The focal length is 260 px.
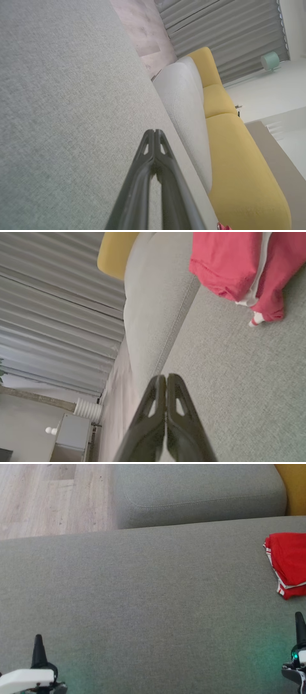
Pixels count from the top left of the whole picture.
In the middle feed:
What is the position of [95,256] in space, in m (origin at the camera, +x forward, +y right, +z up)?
(3.521, -0.746, 1.186)

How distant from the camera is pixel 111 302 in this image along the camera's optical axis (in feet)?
12.40

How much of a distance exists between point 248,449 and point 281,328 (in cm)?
8.9

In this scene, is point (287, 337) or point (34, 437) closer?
point (287, 337)

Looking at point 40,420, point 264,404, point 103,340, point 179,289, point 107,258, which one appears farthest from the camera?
point 103,340

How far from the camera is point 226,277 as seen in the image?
0.760ft

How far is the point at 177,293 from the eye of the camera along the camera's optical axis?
615 millimetres

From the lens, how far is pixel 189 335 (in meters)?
0.35

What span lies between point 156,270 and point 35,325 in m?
3.40

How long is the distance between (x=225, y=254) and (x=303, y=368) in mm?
121

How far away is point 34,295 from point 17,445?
6.392 ft

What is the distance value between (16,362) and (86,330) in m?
1.19

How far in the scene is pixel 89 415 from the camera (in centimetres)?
346.2

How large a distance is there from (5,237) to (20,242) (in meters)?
0.17

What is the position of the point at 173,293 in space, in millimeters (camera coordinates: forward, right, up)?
(631, 50, 129)

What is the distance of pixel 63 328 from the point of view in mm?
3855

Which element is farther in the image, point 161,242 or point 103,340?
point 103,340

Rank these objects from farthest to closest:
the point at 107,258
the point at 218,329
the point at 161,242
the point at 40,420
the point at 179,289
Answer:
the point at 40,420 > the point at 107,258 > the point at 161,242 > the point at 179,289 > the point at 218,329

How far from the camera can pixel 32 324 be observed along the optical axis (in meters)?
3.79

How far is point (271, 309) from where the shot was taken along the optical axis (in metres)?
0.18

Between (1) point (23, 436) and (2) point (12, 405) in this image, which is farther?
(2) point (12, 405)

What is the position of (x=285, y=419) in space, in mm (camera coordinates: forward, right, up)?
(156, 82, -45)

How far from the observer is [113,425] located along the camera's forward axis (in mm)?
2606
